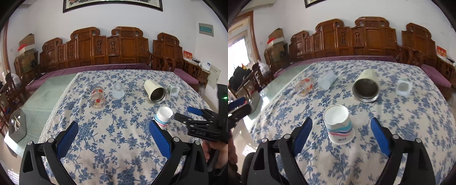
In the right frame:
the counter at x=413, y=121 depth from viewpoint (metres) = 0.201
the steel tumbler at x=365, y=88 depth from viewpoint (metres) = 0.306
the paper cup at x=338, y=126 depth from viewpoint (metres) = 0.160
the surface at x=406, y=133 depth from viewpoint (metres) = 0.180
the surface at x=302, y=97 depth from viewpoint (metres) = 0.380
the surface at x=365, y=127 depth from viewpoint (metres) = 0.227
